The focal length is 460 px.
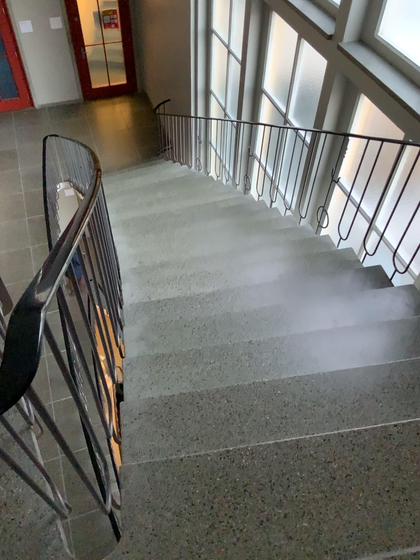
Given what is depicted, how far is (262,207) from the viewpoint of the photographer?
15.4 feet

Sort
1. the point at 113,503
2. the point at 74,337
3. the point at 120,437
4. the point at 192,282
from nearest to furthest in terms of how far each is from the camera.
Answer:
the point at 74,337
the point at 113,503
the point at 120,437
the point at 192,282

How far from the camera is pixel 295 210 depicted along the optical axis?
14.0 feet

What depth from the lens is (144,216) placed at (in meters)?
4.79

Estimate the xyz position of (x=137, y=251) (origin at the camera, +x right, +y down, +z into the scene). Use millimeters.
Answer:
(-581, -184, 3783)

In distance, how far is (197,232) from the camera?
4.13 meters

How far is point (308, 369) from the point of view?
201cm

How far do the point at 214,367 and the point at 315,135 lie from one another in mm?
2540

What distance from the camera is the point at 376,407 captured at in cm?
174

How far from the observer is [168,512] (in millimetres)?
1341

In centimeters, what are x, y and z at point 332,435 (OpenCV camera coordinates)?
(40, 52, 151)

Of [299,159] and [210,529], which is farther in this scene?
[299,159]

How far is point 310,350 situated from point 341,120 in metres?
2.33

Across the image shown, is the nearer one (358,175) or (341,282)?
(341,282)

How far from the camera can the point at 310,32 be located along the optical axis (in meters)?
3.65

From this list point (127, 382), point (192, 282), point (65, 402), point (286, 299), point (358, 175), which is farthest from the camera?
point (358, 175)

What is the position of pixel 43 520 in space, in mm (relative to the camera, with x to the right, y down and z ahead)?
(-474, 707, 1330)

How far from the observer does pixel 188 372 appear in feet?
6.60

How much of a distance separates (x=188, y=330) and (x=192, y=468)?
1.03 metres

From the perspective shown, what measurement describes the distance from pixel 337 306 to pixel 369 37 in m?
2.00

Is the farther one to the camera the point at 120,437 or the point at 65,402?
the point at 120,437

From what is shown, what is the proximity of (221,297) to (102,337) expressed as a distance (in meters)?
1.26

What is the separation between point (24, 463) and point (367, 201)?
3135 millimetres
